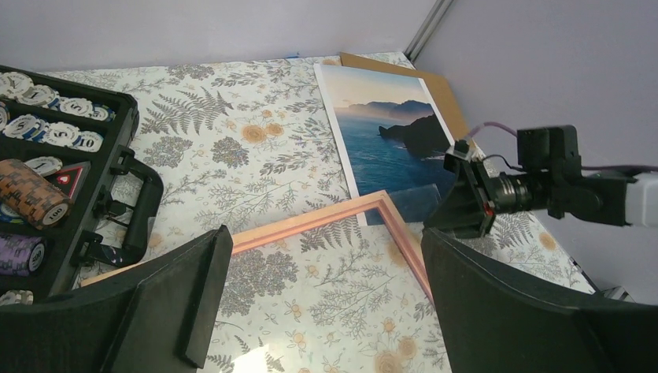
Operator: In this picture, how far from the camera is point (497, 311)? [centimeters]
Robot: 8.2 cm.
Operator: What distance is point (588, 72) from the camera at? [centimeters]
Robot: 64.3 cm.
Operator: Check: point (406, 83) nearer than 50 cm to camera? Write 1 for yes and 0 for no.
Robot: 0
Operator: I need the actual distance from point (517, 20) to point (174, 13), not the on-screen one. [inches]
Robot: 26.6 in.
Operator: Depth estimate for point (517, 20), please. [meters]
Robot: 0.716 m.
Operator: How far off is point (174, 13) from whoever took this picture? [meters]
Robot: 0.532 m.
